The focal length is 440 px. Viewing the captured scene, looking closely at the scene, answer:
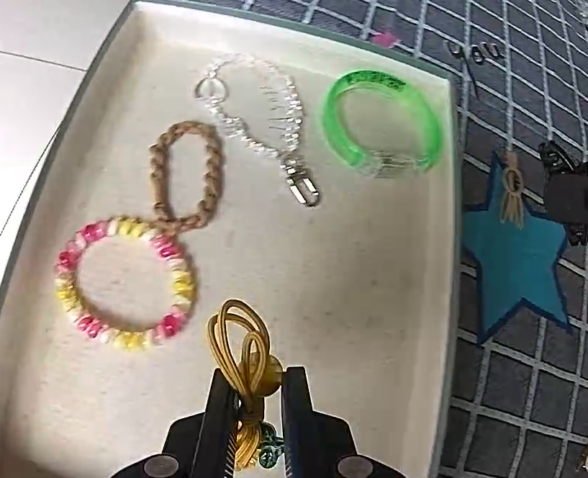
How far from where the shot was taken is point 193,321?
20.6cm

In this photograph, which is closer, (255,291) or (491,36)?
(255,291)

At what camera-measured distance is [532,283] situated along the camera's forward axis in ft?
0.868

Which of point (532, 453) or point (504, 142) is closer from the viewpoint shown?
point (532, 453)

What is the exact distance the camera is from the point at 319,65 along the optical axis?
0.273m

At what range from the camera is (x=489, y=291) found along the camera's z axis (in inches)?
10.03

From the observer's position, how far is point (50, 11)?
0.912 meters

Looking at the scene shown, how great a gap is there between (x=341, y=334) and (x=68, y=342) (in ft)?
0.446

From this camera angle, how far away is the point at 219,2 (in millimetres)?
282

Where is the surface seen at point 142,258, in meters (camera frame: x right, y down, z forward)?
(-0.075, 0.009, 0.211)

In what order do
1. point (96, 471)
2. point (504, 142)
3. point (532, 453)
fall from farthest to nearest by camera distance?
point (504, 142) > point (532, 453) > point (96, 471)

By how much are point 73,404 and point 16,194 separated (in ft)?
2.453

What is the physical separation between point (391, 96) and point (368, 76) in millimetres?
22

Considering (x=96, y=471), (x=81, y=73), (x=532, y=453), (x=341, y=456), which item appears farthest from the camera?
(x=81, y=73)

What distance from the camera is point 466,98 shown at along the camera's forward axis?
0.996 ft

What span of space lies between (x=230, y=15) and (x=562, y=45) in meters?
0.355

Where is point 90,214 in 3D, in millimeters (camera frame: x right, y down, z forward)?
(-105, -14, 214)

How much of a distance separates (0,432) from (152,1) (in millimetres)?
255

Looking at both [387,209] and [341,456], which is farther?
[387,209]

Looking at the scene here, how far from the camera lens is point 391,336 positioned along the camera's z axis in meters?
0.226

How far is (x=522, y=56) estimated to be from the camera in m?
0.347

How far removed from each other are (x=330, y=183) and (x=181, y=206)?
0.083 meters

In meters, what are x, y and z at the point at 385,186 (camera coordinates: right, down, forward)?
(0.054, -0.031, 0.255)
